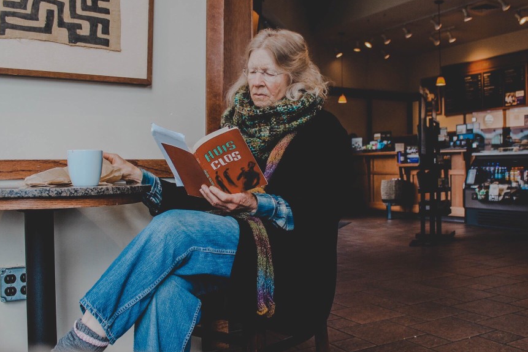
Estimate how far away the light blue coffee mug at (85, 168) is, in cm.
157.0
